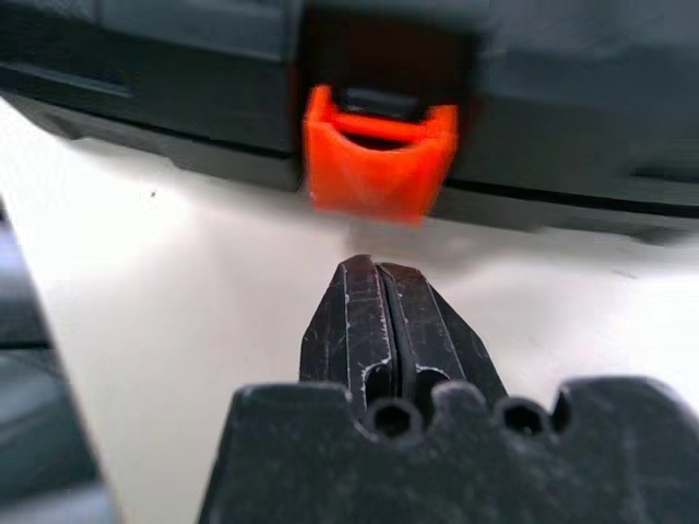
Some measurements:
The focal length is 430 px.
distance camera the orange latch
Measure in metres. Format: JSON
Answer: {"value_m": 0.082}
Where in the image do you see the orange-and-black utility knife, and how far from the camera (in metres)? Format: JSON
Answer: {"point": null, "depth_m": null}
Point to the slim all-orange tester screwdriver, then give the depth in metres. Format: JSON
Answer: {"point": null, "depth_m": null}
